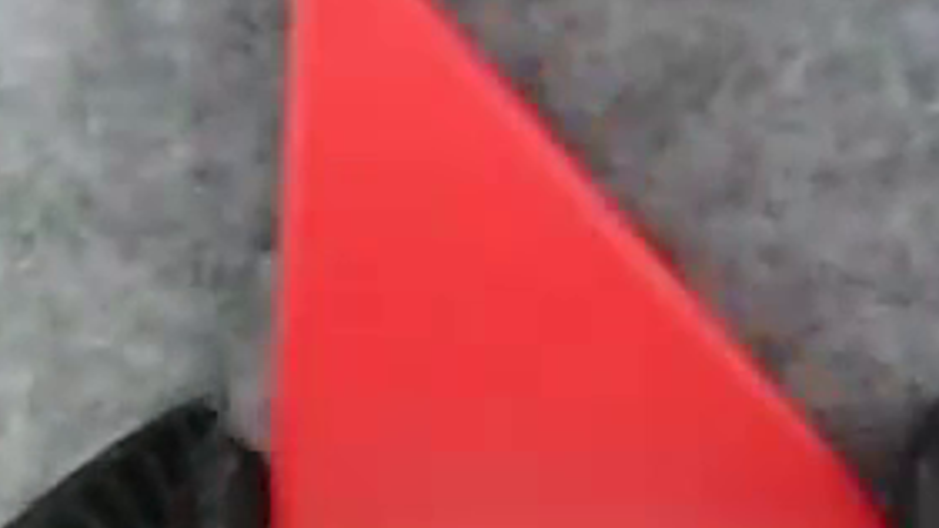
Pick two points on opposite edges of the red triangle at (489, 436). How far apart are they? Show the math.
Real size: about 4.0 cm
Edge pixels: (272, 428), (826, 450)
Size in the image = sqrt((826 - 272)^2 + (450 - 428)^2) = 554 px
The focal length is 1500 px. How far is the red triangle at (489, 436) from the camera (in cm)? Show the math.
Distance = focal length * real size / size in the image = 1500 * 4.0 / 554 = 10.8 cm
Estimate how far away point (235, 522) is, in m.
0.108
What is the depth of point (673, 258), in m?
0.113
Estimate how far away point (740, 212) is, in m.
0.112
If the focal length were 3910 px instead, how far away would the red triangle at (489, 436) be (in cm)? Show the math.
Distance = focal length * real size / size in the image = 3910 * 4.0 / 554 = 28.2 cm
